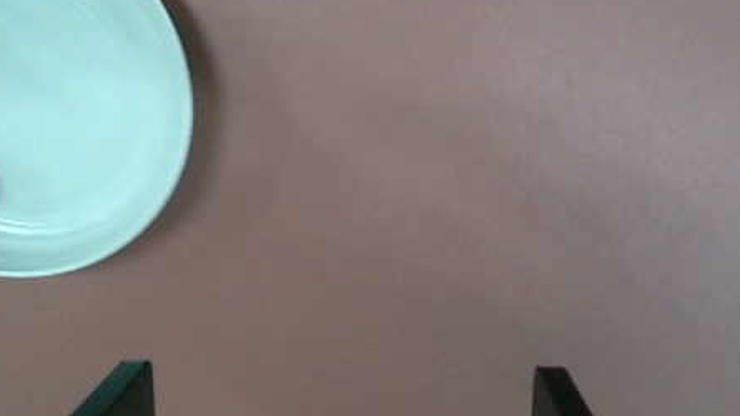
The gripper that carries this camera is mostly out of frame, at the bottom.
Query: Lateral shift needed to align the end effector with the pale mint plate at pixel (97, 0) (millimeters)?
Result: 140 mm left
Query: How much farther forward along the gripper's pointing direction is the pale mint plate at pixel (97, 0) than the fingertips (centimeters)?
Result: 18.3 cm
